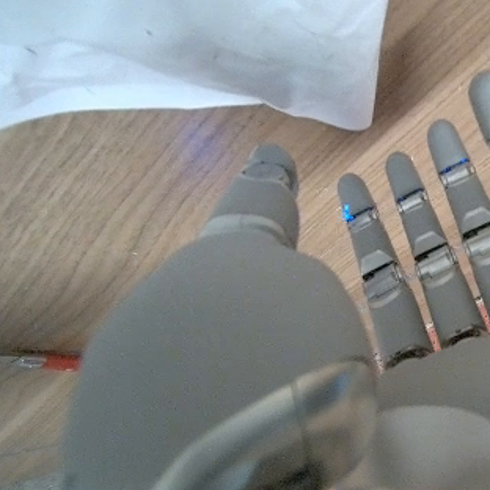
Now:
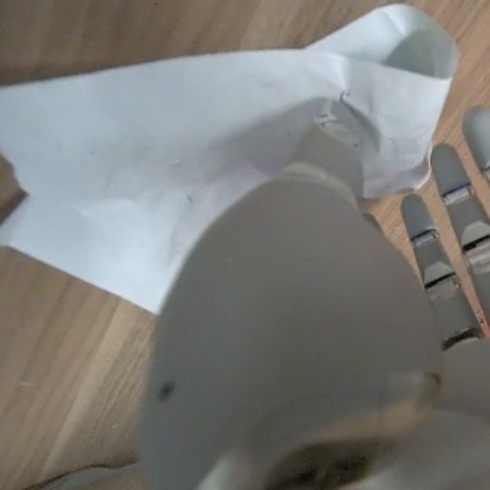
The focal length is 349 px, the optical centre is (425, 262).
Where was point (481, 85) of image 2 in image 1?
[422, 55]
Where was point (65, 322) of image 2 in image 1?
out of view
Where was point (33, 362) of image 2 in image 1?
out of view
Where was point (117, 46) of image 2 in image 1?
out of view
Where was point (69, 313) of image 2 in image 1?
out of view
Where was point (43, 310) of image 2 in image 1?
out of view
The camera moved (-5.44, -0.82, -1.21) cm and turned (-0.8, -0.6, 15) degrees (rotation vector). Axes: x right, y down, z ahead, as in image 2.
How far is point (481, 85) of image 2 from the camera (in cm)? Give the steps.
In image 1: (422, 55)
Lens distortion: small, but non-square pixels can throw off triangulation
Estimated depth ~ 18.6 cm
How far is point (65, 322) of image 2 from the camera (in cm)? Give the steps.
In image 1: out of view, so can't triangulate
Estimated depth ~ 14.1 cm
